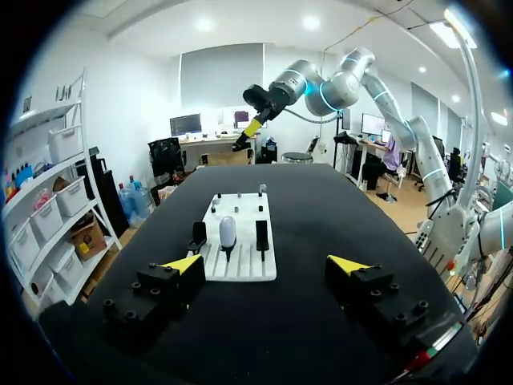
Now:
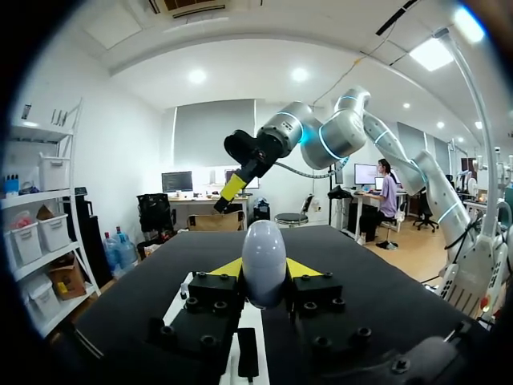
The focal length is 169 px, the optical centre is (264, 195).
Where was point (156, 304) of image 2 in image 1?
[192, 220]
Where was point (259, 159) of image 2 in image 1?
[271, 108]
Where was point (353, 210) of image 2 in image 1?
[357, 157]
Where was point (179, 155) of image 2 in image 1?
[187, 98]
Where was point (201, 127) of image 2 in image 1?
[208, 71]
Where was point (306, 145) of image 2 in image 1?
[309, 96]
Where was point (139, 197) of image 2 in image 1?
[150, 144]
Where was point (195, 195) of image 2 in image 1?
[205, 136]
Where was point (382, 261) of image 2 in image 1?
[366, 198]
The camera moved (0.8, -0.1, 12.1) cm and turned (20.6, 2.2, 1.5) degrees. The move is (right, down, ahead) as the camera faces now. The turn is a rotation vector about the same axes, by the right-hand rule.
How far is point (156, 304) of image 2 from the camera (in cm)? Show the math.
In image 1: (192, 220)
Lens distortion: too large to triangulate
Estimated depth ≈ 21.7 cm
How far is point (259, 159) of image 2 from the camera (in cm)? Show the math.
In image 1: (271, 108)
Lens distortion: too large to triangulate
Estimated depth ≈ 28.3 cm
